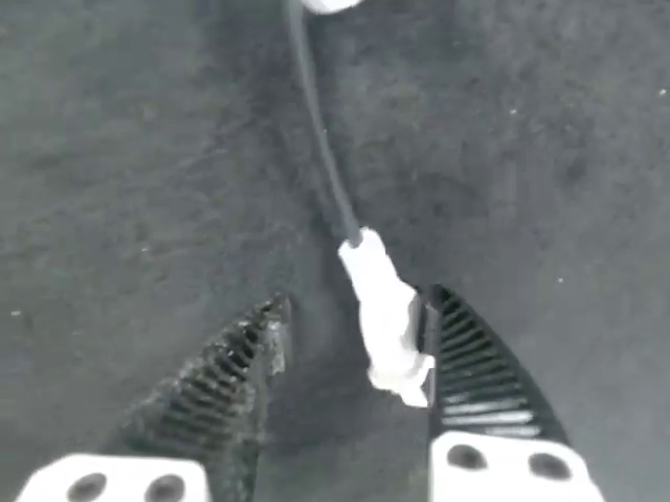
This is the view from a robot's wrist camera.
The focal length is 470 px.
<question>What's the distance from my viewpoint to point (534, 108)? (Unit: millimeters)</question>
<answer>The camera is 115 millimeters from point (534, 108).</answer>
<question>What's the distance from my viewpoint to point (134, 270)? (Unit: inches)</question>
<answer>4.4 inches from the camera.</answer>
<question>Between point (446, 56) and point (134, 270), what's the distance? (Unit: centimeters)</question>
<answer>It's about 8.7 centimeters.</answer>
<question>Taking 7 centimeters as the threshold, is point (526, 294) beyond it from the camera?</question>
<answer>yes</answer>
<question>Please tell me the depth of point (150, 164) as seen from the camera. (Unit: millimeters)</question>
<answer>Approximately 102 millimeters.</answer>
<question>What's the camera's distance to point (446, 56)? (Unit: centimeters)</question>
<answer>That's 10.5 centimeters.</answer>
